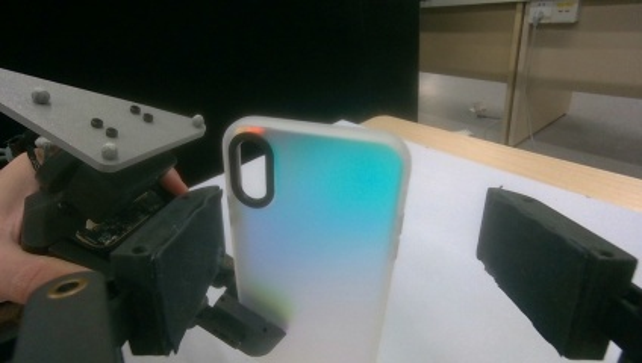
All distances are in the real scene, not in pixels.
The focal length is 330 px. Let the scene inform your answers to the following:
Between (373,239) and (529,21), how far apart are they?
162.4cm

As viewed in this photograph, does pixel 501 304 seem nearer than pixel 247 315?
No

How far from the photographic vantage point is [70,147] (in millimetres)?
121

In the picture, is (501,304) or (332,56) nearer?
(501,304)

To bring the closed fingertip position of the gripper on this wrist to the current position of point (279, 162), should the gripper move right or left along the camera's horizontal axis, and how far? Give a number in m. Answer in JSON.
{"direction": "left", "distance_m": 0.025}

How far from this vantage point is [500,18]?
1.438 meters

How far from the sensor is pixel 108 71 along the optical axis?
797mm

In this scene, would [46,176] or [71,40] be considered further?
[71,40]

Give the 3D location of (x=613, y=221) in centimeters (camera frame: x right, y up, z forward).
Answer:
(26.8, -3.6, 29.9)

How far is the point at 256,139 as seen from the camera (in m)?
0.125

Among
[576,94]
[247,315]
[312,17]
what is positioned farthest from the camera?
[576,94]

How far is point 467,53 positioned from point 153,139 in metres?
1.801

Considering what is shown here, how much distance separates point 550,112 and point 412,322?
193.7 cm

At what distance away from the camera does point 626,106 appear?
1.816 m

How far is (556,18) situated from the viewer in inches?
49.99

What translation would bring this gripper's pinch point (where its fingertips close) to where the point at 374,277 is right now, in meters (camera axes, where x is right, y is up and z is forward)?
(0.014, -0.034, 0.028)

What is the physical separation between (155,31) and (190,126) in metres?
0.883

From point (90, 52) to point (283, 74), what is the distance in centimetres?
61.6

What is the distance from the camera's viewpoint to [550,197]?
34.2 cm

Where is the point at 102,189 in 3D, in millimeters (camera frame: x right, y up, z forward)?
(-93, -3, 139)

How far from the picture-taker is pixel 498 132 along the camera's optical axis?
1.802 m

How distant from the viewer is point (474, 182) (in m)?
0.387

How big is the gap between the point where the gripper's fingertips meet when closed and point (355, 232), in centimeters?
2.3

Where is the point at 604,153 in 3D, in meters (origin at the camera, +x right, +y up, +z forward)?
(1.285, 0.129, 1.479)

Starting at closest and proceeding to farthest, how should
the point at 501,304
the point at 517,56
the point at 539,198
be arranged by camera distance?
the point at 501,304
the point at 539,198
the point at 517,56

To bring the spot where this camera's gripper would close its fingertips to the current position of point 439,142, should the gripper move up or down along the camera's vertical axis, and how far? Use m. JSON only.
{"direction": "up", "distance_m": 0.067}

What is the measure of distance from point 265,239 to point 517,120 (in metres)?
1.785
